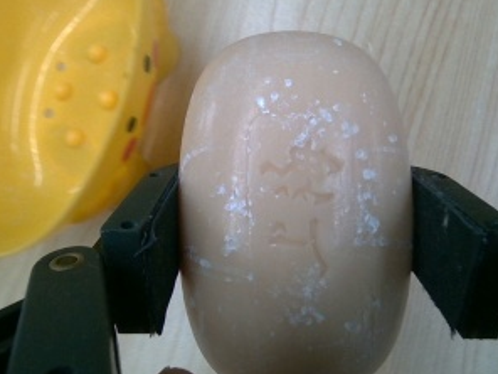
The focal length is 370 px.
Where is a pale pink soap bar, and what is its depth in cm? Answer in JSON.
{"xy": [296, 189], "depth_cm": 7.0}
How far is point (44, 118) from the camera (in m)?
0.137
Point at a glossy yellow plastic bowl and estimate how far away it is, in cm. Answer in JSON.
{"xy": [54, 56], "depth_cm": 13.9}
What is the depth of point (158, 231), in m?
0.073
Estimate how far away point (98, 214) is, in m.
0.162
